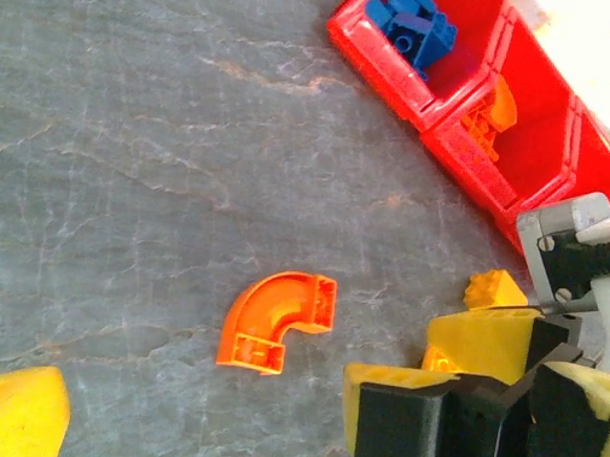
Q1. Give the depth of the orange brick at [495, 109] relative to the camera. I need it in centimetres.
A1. 46.3

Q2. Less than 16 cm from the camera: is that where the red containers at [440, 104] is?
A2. no

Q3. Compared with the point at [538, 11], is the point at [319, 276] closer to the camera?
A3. yes

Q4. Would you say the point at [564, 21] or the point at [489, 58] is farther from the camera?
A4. point at [564, 21]

